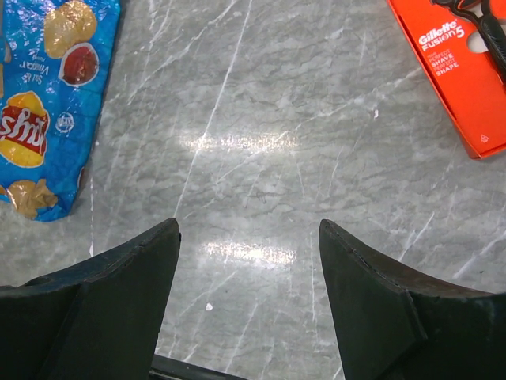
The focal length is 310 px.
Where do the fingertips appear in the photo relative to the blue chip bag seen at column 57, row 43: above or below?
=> below
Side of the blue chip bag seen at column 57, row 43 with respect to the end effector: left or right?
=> left
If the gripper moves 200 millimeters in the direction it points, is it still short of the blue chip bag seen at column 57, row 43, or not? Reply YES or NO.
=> YES
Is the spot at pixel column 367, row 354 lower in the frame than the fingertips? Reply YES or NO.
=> YES
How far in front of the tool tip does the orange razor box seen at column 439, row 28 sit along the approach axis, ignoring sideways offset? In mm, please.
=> 177
